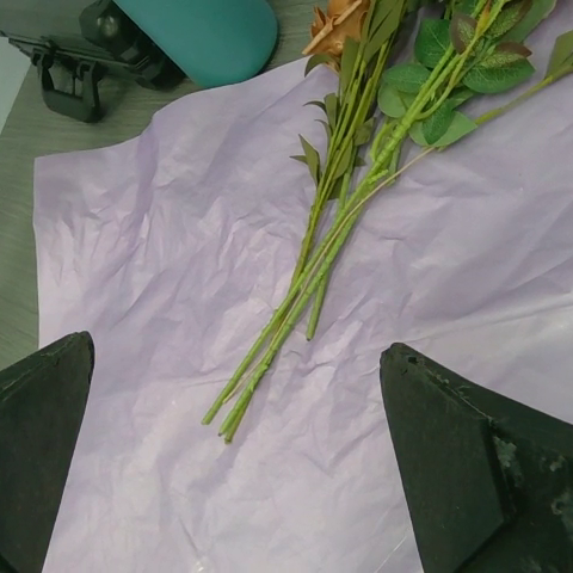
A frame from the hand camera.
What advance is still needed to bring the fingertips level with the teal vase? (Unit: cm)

about 35.9 cm

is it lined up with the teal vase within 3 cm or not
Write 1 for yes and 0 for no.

0

